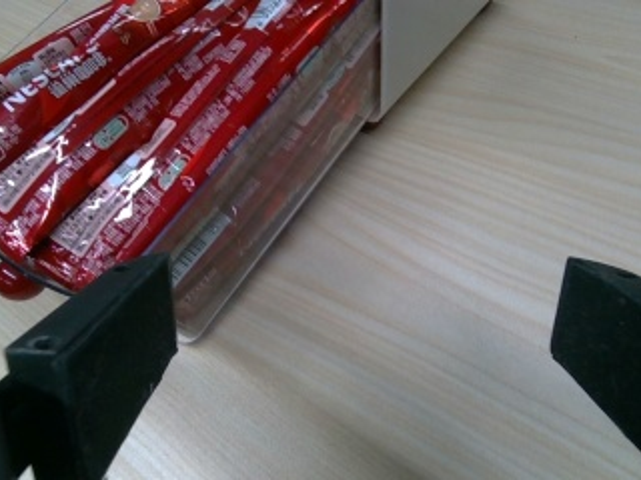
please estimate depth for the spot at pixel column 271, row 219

Approximately 17.3 centimeters.

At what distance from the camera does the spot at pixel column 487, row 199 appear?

Approximately 19.8 centimeters.

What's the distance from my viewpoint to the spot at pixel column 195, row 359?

Approximately 17.1 centimeters.

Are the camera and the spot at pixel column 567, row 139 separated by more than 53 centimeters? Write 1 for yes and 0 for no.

0

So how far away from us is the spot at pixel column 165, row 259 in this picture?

Approximately 8.7 centimeters.

